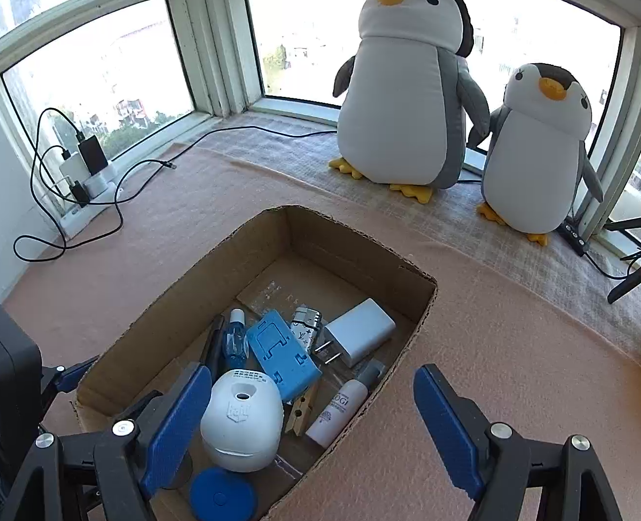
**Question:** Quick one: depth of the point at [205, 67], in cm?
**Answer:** 52.6 centimetres.

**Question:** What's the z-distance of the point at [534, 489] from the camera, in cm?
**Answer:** 14.8 centimetres.

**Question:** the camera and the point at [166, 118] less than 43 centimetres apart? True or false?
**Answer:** False.

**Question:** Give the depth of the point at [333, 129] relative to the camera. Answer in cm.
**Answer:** 52.0 centimetres.

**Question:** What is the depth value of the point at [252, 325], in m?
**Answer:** 0.267 metres.

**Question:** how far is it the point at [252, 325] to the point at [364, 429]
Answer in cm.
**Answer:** 13.4 centimetres.

